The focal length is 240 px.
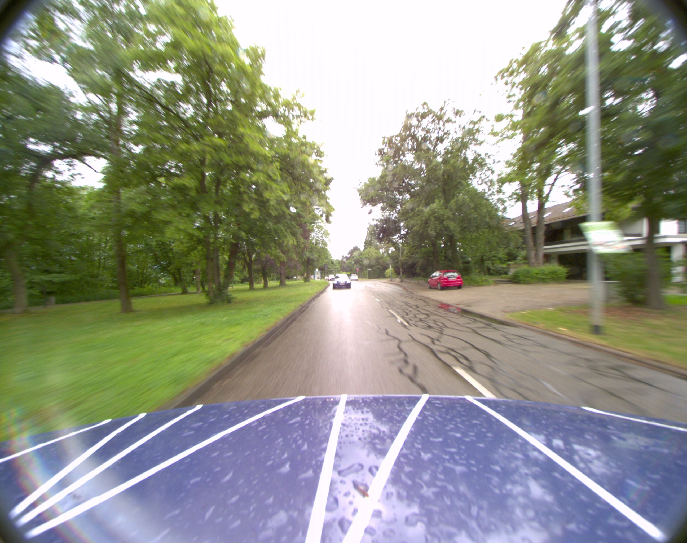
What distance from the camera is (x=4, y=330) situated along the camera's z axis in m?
9.89

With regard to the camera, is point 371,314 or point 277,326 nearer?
point 277,326

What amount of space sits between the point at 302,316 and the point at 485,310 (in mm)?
7578

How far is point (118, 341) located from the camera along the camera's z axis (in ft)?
20.4

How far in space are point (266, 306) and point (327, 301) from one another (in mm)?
3536

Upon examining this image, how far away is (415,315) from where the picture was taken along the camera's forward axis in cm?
928

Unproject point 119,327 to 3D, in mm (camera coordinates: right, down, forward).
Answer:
(-8410, 2000, 9024)

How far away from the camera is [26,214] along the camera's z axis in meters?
12.3

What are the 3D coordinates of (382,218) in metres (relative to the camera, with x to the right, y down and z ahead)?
(4.48, -6.52, 28.38)

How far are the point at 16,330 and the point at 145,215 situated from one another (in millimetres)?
6787

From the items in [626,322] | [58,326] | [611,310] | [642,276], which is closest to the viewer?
[626,322]

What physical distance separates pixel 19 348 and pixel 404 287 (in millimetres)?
25556

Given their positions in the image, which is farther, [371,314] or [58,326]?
[58,326]

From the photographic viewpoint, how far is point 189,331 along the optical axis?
271 inches

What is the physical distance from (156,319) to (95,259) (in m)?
26.8

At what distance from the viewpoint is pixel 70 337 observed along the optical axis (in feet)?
24.3

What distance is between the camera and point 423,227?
16.5 meters

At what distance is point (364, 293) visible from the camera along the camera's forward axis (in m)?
17.7

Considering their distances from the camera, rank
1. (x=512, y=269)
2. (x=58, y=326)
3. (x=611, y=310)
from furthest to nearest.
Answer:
1. (x=512, y=269)
2. (x=58, y=326)
3. (x=611, y=310)

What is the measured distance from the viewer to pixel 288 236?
39.8ft

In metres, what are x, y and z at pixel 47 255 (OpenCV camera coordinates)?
(-18.69, -1.17, 15.15)

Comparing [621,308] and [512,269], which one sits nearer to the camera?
[621,308]

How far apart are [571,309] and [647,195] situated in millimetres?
4076
